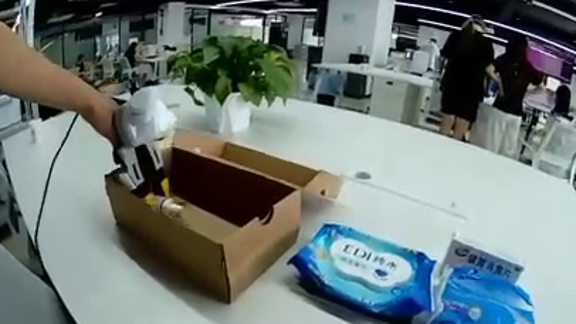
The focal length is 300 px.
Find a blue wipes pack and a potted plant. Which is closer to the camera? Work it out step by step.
Blue wipes pack: at (349, 267), depth ≈ 36.0 cm
Potted plant: at (240, 73), depth ≈ 74.5 cm
Compare the depths: 36.0 < 74.5
Closer: blue wipes pack
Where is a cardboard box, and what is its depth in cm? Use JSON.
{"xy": [251, 229], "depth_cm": 32.6}
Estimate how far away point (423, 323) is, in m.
0.316
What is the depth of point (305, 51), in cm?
554.0
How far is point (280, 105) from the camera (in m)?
1.222
